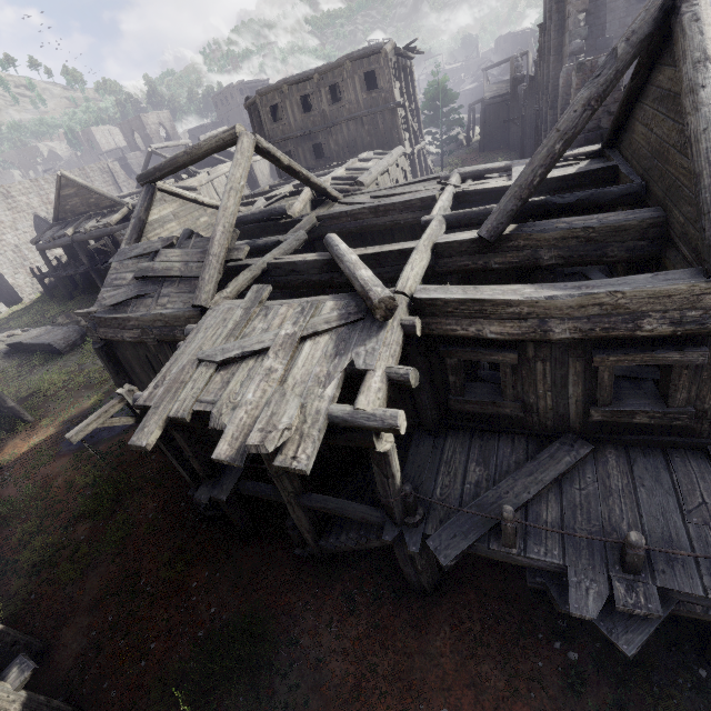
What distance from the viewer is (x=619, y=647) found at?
4.63 metres

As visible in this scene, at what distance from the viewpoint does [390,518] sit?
6312mm

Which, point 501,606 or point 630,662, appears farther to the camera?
point 501,606

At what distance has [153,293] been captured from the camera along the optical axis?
948 centimetres

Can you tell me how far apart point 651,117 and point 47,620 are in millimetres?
18183

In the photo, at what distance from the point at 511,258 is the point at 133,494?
1334 centimetres

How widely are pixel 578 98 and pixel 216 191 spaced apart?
34.1m

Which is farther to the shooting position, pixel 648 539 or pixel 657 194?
pixel 657 194

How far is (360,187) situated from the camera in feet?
47.7

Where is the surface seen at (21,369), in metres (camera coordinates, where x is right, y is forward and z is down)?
(-20.37, 21.69, 0.85)

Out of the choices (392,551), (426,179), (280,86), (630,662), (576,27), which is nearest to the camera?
(630,662)

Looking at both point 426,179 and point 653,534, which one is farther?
point 426,179

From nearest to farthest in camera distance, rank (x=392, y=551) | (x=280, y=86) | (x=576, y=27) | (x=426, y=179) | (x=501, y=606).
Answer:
(x=501, y=606) → (x=392, y=551) → (x=426, y=179) → (x=576, y=27) → (x=280, y=86)

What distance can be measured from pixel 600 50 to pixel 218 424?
2510 centimetres

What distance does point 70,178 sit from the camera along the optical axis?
26031mm

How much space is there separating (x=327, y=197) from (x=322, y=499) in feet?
36.9

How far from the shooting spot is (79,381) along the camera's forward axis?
60.2 feet

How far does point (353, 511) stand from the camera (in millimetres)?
6676

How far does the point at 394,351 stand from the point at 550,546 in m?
3.78

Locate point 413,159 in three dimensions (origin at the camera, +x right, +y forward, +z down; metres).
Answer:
(4.07, 24.81, -13.69)

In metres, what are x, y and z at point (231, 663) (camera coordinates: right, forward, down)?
(-2.38, 6.83, 5.92)

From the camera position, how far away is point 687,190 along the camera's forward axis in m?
5.48

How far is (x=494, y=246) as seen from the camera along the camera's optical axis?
7.54 meters
